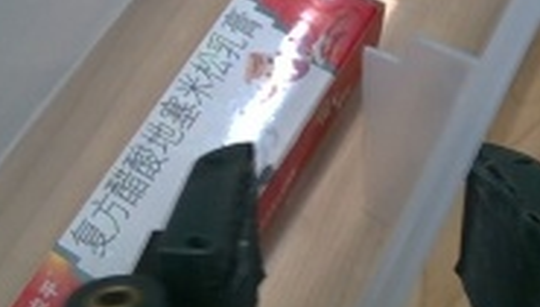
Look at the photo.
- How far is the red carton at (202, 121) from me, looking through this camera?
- It's 17.0 cm away.
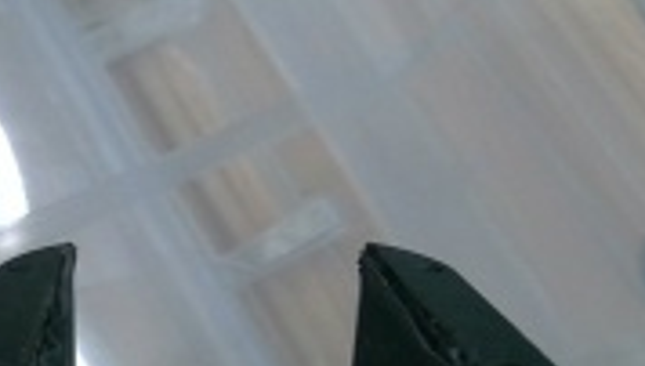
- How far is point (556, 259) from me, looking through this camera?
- It's 38.8 cm away.
